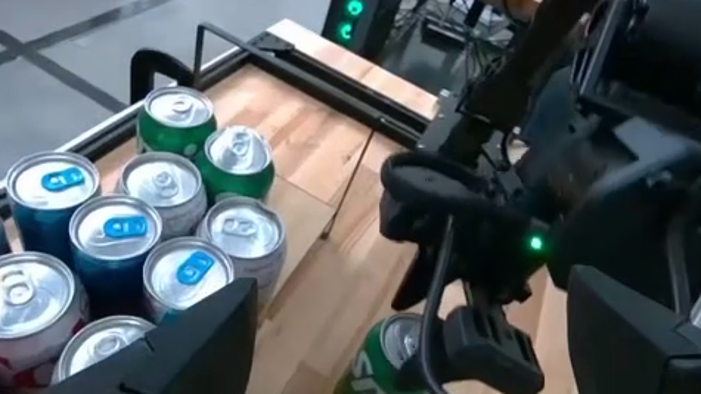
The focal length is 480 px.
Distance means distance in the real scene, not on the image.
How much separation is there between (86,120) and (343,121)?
4.630ft

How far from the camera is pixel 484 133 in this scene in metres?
0.691

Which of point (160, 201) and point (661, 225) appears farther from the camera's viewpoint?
point (160, 201)

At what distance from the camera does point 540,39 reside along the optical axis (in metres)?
0.553

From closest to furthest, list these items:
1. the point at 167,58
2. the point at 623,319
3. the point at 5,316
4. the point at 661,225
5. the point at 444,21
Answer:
the point at 623,319, the point at 661,225, the point at 5,316, the point at 167,58, the point at 444,21

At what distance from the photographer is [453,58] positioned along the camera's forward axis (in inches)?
107.72

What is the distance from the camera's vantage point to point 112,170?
53.9cm

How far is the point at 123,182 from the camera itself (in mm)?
324

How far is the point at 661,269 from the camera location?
0.200 metres

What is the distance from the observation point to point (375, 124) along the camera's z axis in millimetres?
753

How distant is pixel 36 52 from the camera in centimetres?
193.8

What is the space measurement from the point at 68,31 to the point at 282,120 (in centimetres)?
191.4

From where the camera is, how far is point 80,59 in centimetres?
199.2

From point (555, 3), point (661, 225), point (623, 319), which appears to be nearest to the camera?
point (623, 319)

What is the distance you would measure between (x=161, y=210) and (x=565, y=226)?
0.811 ft

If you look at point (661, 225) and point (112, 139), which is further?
point (112, 139)

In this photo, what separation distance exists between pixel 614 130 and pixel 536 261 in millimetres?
93

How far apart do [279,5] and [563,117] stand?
286.5cm

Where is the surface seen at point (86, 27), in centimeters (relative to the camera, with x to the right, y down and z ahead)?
(-120.8, -77.4, 216.0)

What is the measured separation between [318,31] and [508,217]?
268.5 cm

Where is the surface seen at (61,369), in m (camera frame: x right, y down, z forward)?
(-0.145, 0.086, 0.229)

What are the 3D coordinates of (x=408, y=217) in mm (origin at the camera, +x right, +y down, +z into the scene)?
(33, 12, 275)

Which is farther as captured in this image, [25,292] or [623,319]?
[25,292]
